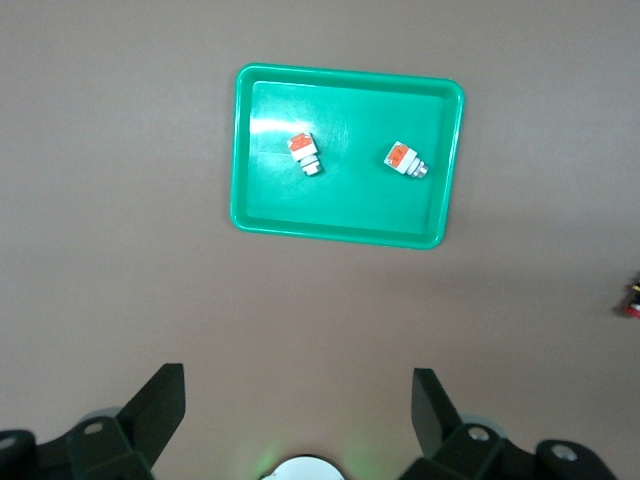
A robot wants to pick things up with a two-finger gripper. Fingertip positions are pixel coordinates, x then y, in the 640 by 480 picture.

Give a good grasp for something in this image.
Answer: [[289, 161], [323, 147]]

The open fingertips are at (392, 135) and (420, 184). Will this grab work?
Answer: Yes

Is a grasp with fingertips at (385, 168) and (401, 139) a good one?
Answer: Yes

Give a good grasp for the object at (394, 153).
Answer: [[395, 178], [416, 146]]

